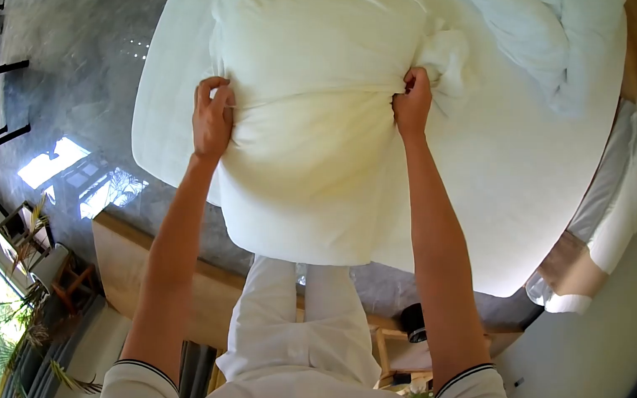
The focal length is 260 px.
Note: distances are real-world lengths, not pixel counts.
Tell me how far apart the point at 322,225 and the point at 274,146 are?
7.67 inches

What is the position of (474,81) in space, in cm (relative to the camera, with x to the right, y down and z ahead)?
(37.6, -26.8, 47.4)

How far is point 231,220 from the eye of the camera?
602 millimetres

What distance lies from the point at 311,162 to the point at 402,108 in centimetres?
20.6

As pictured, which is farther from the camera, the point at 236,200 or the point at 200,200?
the point at 236,200

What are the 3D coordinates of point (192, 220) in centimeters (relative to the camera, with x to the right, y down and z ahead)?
(-20.9, 3.9, 39.1)

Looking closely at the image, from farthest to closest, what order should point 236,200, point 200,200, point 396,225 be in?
point 396,225, point 236,200, point 200,200

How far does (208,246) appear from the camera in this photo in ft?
4.882

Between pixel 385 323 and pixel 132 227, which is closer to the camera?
pixel 132 227

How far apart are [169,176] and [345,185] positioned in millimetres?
477

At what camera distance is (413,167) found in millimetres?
439

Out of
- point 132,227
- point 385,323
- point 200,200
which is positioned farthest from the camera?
point 385,323

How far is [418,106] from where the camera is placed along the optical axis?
0.436m

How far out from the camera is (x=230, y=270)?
1.574m

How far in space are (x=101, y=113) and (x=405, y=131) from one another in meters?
1.562

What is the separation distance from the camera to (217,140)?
0.437 meters

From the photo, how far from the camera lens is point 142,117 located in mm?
542

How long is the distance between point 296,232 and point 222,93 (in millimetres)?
322

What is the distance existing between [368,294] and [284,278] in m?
1.224

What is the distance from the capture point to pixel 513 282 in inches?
38.82

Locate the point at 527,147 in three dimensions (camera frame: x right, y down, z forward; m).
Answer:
(0.661, -0.144, 0.590)

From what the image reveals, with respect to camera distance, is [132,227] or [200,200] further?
[132,227]

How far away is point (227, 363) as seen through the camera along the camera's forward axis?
48.9 cm
